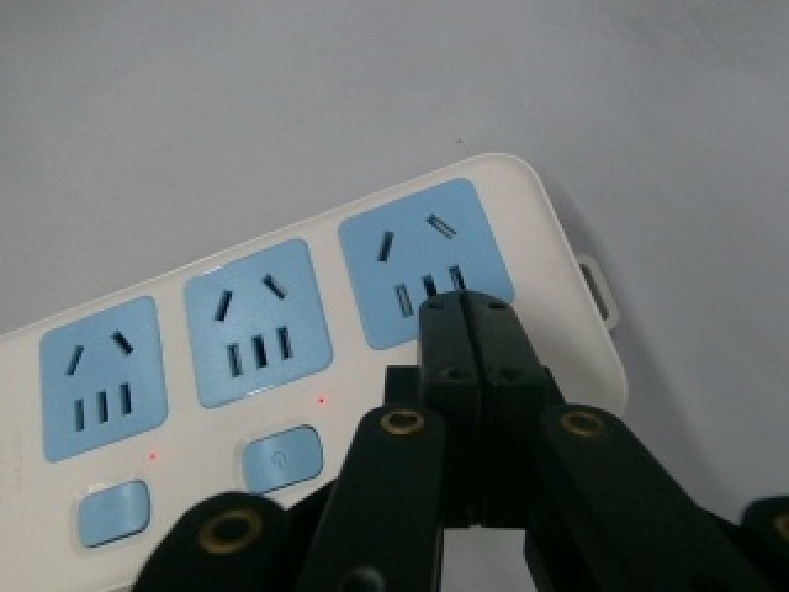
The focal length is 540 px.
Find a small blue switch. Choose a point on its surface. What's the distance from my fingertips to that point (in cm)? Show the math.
Where the fingertips would meet: at (448, 327), depth ≈ 11.2 cm
Small blue switch: at (284, 455), depth ≈ 11.5 cm
Forward = object depth - fingertip depth = 11.5 - 11.2 = 0.3 cm
Right of the fingertips ≈ -3.5 cm
Down from the fingertips ≈ 2.8 cm
Total distance = √(forward² + right² + down²) = √(0.3² + (-3.5)² + 2.8²) = 4.5 cm
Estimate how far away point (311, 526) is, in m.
0.061
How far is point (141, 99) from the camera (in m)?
0.203
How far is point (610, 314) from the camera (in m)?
0.137
